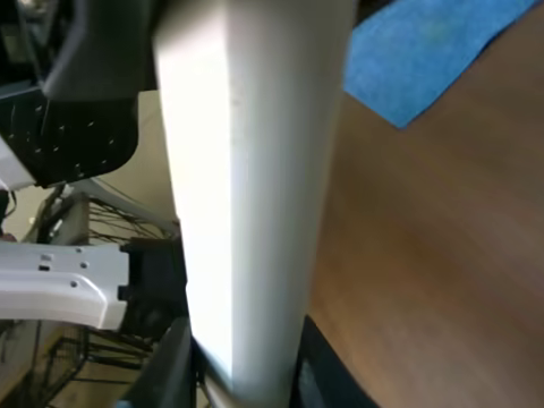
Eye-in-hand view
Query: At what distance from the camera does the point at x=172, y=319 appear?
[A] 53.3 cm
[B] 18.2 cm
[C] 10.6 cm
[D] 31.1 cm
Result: D
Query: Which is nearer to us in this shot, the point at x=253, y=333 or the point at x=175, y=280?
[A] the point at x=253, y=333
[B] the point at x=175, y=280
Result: A
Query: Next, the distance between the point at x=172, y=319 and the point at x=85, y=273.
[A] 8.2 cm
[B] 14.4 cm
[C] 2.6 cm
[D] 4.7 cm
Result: A
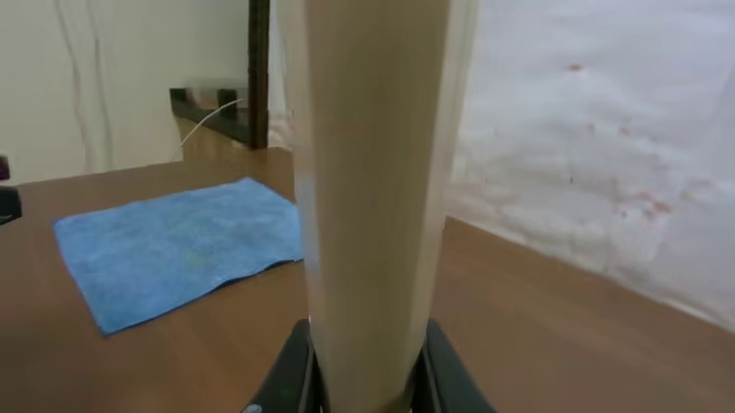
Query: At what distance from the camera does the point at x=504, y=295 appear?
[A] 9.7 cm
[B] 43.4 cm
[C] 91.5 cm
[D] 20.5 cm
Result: B
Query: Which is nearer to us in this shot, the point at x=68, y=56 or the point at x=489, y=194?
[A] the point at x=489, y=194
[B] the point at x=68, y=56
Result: A
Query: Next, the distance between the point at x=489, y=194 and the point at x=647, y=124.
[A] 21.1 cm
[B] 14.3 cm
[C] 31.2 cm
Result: A
